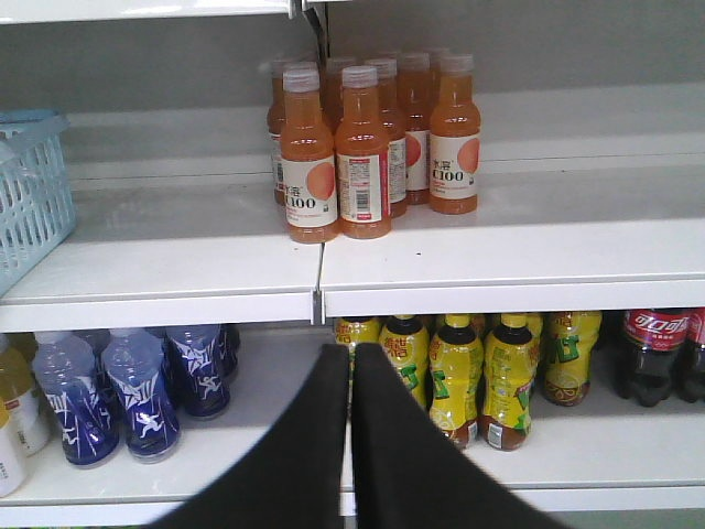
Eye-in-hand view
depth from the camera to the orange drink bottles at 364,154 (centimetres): 61.4
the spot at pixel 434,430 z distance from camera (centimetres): 8.3
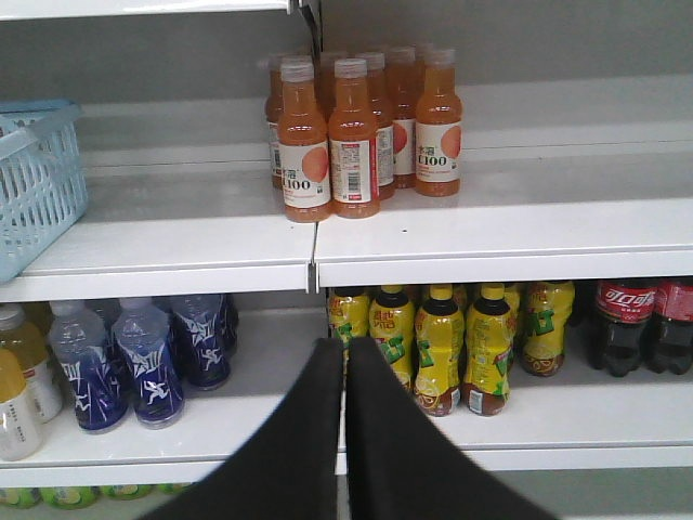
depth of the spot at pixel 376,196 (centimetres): 71.0
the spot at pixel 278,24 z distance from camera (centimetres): 82.3
